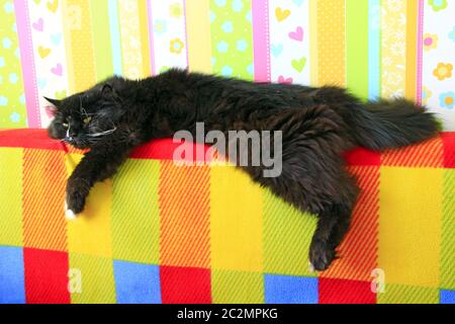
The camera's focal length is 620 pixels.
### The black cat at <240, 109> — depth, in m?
1.162

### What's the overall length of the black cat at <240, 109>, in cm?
70.0

